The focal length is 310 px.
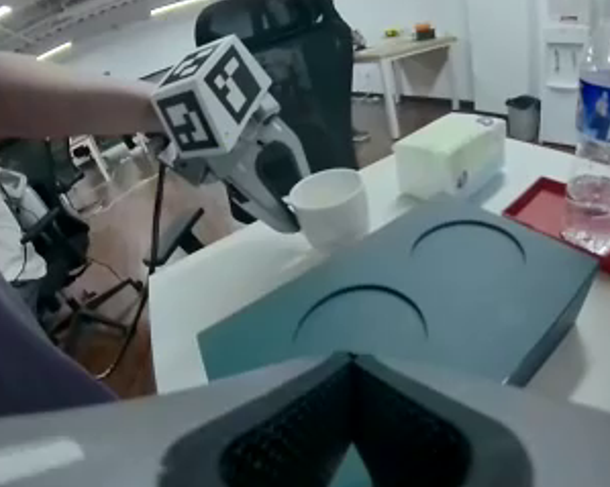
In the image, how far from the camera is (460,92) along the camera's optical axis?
100.52 inches

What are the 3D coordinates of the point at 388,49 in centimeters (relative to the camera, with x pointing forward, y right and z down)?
(220.5, 66.4, -162.8)

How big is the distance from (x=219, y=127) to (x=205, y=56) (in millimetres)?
64

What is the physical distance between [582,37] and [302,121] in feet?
6.124

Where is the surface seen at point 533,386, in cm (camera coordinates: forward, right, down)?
(17.2, 15.4, 10.6)

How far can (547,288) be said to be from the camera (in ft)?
0.502

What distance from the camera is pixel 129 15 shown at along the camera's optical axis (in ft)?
12.927

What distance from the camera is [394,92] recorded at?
3344mm

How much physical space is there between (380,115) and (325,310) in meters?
3.420

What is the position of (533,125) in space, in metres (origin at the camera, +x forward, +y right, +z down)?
(1.782, 1.683, -0.861)

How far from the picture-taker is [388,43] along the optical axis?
2.456 m

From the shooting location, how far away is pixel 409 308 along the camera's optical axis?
18.5 centimetres

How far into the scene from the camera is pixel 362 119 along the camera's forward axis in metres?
3.207

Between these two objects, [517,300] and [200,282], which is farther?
[200,282]

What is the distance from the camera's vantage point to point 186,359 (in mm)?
294

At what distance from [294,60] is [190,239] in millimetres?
587

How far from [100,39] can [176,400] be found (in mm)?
6036

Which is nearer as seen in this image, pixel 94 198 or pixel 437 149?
pixel 437 149

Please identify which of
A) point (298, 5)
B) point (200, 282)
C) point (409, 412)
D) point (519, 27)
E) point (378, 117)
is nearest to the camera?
point (409, 412)

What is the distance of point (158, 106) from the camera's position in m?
0.242

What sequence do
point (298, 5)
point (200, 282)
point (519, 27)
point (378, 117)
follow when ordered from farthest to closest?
point (378, 117), point (519, 27), point (298, 5), point (200, 282)

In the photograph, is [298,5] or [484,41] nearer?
[298,5]

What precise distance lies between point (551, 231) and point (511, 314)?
187mm
